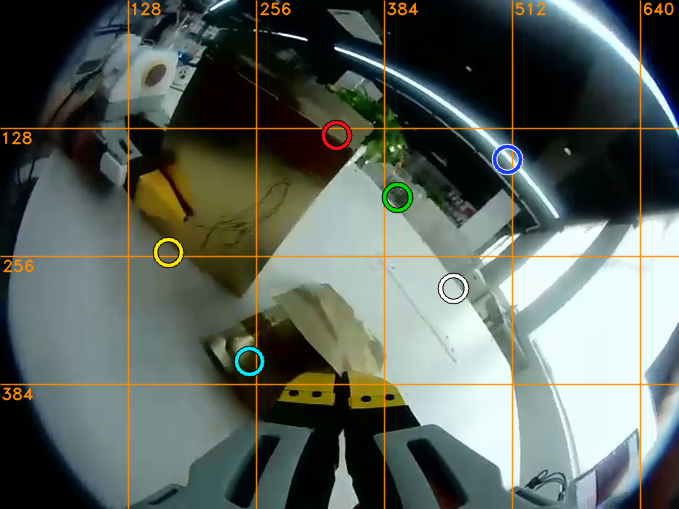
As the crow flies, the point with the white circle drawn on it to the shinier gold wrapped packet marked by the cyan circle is 0.832 m.
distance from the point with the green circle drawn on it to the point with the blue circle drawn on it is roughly 2.276 m
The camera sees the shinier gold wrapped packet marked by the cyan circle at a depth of 0.143 m.
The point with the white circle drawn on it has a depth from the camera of 0.821 m.
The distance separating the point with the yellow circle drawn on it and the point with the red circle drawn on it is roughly 0.163 m.
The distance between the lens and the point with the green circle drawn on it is 3.467 m.
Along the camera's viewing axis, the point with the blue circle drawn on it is 3.016 m out.
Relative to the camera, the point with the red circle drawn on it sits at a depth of 0.110 m.
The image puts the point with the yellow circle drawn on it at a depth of 0.145 m.
